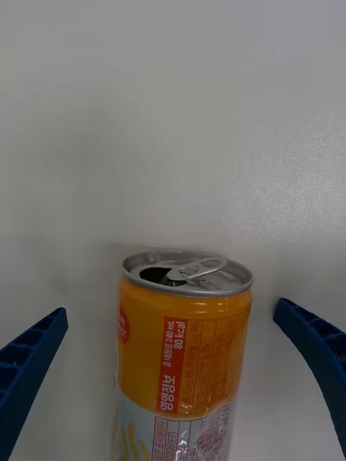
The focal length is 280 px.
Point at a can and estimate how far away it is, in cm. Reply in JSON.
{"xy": [182, 335], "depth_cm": 9.1}
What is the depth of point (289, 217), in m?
0.132
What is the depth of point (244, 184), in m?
0.132
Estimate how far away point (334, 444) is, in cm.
14.7
